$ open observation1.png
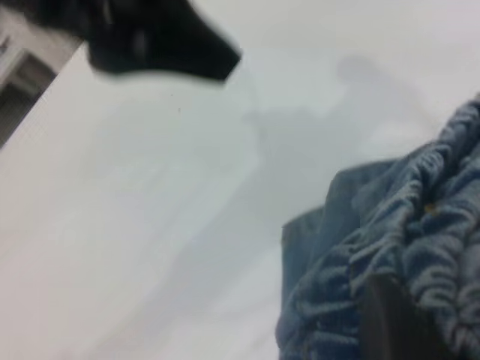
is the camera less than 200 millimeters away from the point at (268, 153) no
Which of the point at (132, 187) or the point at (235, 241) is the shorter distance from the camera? the point at (235, 241)
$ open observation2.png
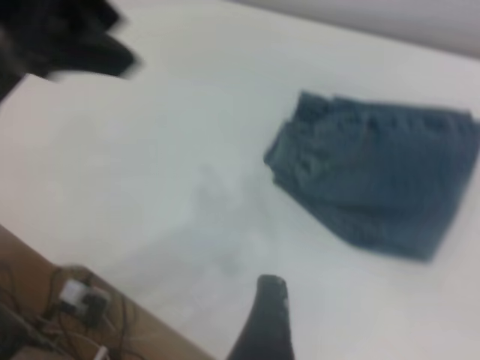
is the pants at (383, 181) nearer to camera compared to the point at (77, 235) yes
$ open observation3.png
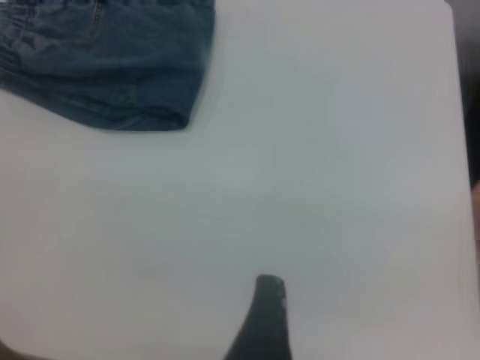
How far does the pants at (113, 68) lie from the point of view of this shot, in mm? 506 millimeters
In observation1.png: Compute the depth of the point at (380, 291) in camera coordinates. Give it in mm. 112 millimeters
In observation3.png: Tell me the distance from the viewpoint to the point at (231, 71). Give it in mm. 558 millimeters
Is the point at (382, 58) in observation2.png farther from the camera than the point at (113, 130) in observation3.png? yes
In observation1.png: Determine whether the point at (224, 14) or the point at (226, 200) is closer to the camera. the point at (226, 200)
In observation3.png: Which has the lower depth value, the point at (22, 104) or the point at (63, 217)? the point at (63, 217)
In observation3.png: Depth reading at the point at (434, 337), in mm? 395 millimeters
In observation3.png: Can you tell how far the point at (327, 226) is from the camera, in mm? 449 millimeters
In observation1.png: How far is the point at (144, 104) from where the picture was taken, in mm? 523 millimeters
